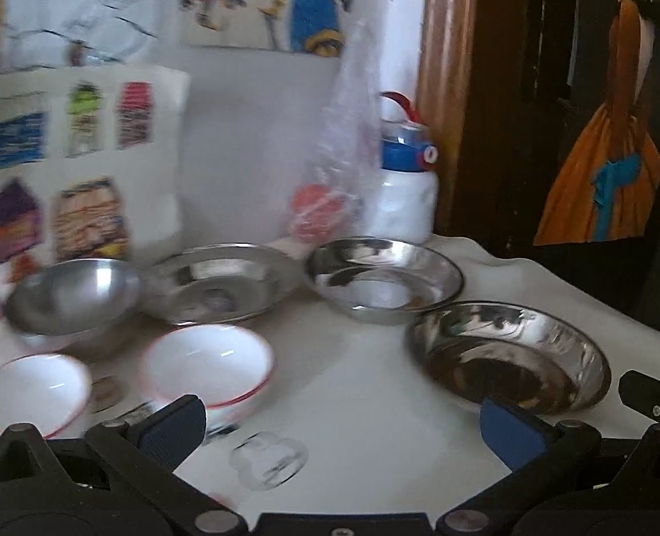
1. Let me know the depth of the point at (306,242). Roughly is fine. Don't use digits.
fifty-three centimetres
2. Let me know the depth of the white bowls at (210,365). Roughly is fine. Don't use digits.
twenty-nine centimetres
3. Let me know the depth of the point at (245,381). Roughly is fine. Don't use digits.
twenty-eight centimetres
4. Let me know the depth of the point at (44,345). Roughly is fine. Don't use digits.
twenty-five centimetres
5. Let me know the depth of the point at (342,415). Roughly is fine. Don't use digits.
twenty-eight centimetres
